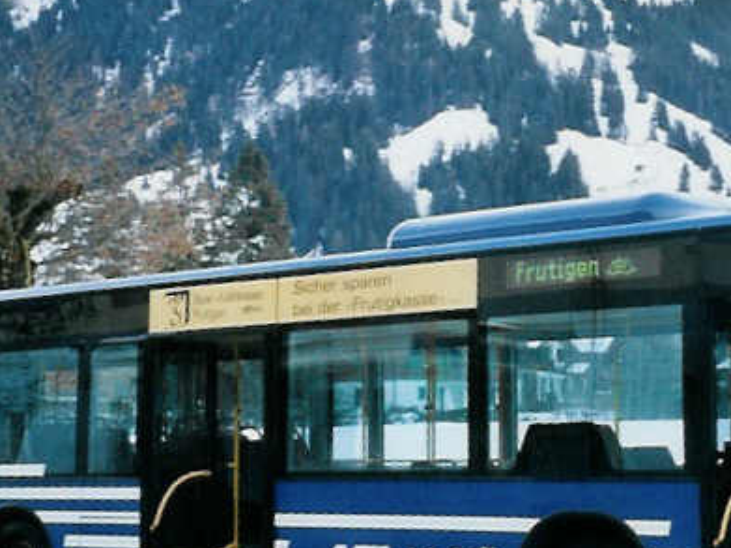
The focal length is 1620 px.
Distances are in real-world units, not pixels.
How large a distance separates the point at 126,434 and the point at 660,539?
5.41m

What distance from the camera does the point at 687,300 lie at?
10309 mm

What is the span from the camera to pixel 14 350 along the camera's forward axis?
14965mm

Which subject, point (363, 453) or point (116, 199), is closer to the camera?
point (363, 453)

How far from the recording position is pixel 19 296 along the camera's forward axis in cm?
1506

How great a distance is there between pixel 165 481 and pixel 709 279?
5.44 meters

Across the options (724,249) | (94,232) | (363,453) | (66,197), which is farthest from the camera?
(94,232)

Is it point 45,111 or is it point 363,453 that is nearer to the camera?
point 363,453

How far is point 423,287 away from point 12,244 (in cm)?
2412

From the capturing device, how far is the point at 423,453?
1166cm

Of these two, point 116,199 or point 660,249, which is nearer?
point 660,249

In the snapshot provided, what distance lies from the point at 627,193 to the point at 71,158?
103ft

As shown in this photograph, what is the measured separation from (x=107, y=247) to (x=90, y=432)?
28.4 m

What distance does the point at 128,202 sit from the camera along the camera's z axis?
42499 mm

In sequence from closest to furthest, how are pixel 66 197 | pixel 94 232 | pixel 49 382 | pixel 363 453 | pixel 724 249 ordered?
pixel 724 249 → pixel 363 453 → pixel 49 382 → pixel 66 197 → pixel 94 232

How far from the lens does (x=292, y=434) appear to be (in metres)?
12.6

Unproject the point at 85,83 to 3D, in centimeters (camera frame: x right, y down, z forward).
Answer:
(-772, -527, 4567)

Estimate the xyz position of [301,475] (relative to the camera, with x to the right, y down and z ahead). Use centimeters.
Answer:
(-48, 155, 1252)

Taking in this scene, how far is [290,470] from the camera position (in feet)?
41.3

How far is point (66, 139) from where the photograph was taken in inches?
1593

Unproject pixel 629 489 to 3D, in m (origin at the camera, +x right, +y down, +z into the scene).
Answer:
(1.69, 1.38, 10.33)

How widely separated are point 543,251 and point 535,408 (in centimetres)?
110

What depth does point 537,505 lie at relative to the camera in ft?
35.4
